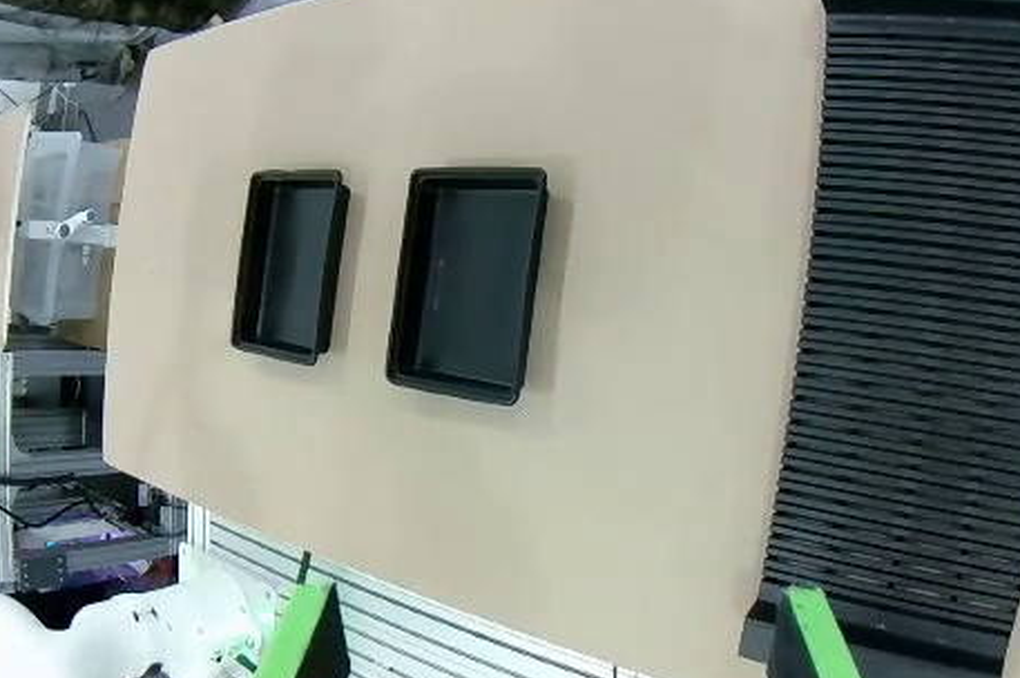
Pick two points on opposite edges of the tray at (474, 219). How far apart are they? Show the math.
Physical span ≈ 19.0 cm
Opposite edges: (452, 395), (481, 170)
Apparent span = √((481 − 452)² + (395 − 170)²) = 227 px
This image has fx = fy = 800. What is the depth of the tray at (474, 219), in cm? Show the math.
Distance = focal length × physical span ÷ apparent span = 800 × 19.0 ÷ 227 = 67.0 cm
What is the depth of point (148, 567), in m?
2.261
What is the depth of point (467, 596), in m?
0.690
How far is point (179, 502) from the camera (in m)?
2.232
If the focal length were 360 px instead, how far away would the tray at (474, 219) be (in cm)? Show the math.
Distance = focal length × physical span ÷ apparent span = 360 × 19.0 ÷ 227 = 30.1 cm
